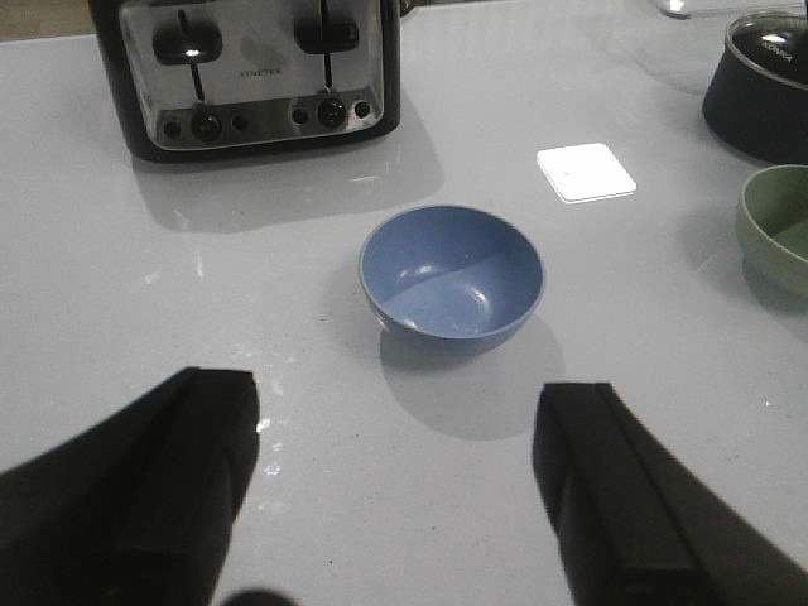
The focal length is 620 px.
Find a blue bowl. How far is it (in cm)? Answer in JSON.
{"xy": [450, 277], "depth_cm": 50.6}
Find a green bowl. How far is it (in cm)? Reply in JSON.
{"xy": [773, 208], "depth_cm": 55.1}
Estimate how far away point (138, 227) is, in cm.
54.6
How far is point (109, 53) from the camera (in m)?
0.515
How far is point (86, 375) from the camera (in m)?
0.441
